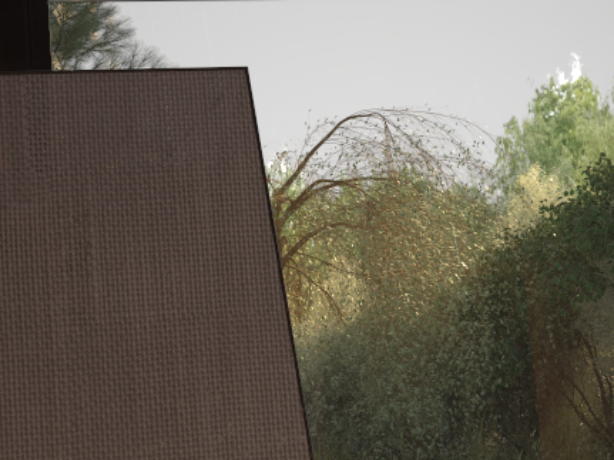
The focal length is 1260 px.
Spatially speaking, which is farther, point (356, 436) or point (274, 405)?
point (356, 436)

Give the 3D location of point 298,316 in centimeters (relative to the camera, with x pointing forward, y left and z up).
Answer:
(203, 1, -14)

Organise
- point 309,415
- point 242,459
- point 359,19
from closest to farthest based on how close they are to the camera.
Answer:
1. point 242,459
2. point 309,415
3. point 359,19

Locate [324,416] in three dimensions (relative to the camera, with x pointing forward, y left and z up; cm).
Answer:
(201, -3, -30)

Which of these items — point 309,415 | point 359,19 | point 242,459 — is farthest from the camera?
point 359,19

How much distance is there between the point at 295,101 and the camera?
6.89 feet

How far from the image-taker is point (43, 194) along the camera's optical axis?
2.62 ft

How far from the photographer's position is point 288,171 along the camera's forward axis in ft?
6.82

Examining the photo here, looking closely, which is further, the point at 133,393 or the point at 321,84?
the point at 321,84

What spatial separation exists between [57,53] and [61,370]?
53.6 inches

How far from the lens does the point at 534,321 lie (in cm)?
209

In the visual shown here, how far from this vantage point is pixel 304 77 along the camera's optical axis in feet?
6.92

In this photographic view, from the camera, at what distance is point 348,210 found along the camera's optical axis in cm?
208

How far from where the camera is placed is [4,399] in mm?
762

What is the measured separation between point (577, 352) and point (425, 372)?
0.27m

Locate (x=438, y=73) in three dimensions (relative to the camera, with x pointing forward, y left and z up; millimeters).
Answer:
(2147, -221, 262)

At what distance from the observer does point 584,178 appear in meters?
2.15

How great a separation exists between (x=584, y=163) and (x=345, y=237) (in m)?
0.44

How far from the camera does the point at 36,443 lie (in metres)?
0.76

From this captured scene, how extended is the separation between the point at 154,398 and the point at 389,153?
1.37 meters

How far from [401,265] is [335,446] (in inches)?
12.4

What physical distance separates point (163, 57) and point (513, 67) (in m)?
0.59

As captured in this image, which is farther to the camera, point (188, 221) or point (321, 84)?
point (321, 84)
